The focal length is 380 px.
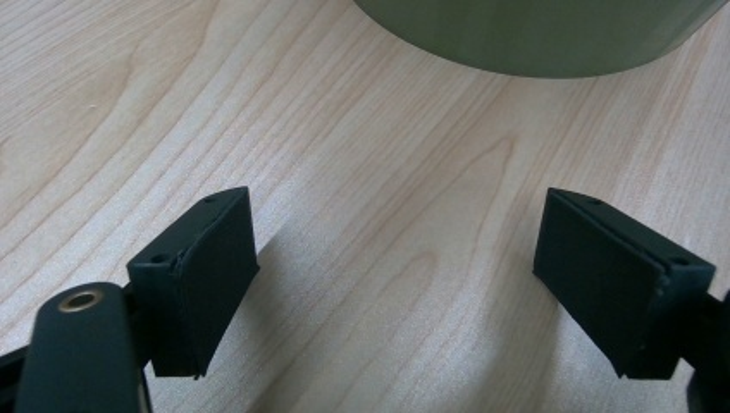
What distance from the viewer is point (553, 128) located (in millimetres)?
126

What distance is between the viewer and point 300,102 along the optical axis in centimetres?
13.0

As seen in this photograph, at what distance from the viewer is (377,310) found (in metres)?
0.099

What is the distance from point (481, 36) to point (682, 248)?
3.51 inches

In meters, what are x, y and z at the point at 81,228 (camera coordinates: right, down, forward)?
(-0.083, 0.006, 0.109)

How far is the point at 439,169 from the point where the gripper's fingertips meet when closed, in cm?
2.1

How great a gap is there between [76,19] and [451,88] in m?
0.152

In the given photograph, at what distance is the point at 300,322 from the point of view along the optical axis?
97 millimetres

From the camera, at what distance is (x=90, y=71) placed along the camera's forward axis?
5.40 inches

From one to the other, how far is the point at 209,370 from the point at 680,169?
15.1 cm

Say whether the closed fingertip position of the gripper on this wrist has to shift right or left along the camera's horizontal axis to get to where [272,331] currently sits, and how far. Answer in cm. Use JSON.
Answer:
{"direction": "left", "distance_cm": 3.4}

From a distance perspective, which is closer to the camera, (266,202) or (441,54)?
(266,202)

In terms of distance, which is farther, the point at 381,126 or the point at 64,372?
the point at 381,126

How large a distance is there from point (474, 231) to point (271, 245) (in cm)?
5.9

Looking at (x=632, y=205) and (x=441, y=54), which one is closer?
(x=632, y=205)

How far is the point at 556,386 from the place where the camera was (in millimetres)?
90

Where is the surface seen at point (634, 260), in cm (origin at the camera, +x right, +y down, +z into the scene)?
(4.6, 0.9, 6.4)

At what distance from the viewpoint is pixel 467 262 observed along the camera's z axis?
0.343 feet

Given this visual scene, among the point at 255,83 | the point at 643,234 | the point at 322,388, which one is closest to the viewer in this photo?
the point at 643,234

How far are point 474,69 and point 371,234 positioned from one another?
76mm

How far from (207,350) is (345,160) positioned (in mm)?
70

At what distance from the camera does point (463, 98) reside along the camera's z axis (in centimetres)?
13.1

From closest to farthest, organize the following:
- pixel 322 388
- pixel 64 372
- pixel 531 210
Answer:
pixel 64 372, pixel 322 388, pixel 531 210

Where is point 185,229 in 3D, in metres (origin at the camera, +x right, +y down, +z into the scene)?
(-0.033, 0.004, 0.069)

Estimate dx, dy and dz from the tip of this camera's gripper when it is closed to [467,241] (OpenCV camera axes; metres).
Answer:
(0.020, 0.008, -0.004)

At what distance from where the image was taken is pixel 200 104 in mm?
130

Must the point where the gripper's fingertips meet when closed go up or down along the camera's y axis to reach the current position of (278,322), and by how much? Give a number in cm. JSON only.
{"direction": "down", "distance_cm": 2.8}
